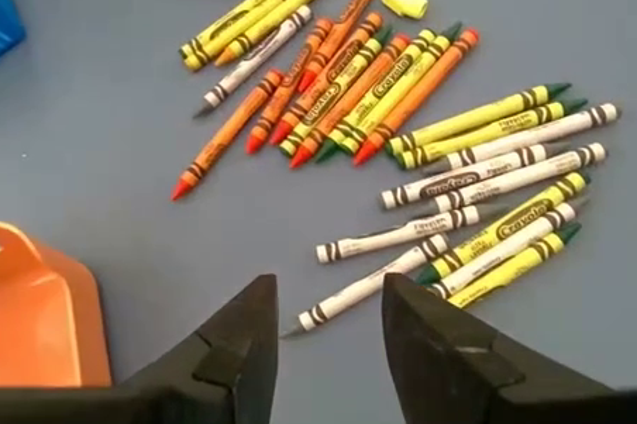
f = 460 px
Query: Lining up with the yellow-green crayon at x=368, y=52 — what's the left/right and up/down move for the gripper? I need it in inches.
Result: 1.2 to the right and 2.1 up
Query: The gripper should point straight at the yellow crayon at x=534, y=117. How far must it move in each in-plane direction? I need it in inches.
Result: 4.2 to the right and 1.0 up
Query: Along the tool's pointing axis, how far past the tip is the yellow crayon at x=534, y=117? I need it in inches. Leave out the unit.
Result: 5.0
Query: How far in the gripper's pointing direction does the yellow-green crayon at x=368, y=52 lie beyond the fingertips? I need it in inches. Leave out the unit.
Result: 6.5
